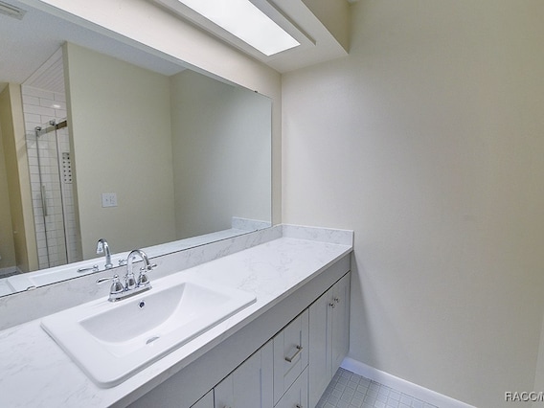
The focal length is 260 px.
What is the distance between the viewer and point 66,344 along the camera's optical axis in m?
0.72

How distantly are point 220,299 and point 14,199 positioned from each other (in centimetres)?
82

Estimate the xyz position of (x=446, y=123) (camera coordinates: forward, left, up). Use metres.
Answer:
(1.40, -0.93, 0.43)

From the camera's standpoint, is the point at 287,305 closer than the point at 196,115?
Yes

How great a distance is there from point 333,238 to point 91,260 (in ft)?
4.54

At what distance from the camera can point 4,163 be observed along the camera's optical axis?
855 mm

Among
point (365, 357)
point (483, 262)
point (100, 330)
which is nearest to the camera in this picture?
point (100, 330)

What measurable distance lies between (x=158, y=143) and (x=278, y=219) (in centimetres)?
103

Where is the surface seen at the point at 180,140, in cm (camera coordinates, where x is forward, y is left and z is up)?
(144, 51, 35)

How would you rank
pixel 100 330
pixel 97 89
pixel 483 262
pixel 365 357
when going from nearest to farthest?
pixel 100 330 < pixel 97 89 < pixel 483 262 < pixel 365 357

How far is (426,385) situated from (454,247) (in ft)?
2.79

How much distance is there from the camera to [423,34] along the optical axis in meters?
1.43

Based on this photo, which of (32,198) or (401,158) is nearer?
(32,198)

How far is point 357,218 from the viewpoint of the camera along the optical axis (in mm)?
1709

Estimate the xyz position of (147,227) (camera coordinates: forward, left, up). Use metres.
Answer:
(1.26, 0.61, -0.11)

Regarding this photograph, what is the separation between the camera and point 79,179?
1.04 metres

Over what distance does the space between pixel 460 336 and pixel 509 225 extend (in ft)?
2.15

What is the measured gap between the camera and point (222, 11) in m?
1.22

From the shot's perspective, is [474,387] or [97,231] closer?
[97,231]

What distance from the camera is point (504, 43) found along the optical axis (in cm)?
126

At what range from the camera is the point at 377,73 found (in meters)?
1.57

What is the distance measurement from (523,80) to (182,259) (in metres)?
1.84

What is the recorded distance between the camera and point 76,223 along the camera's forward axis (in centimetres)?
105
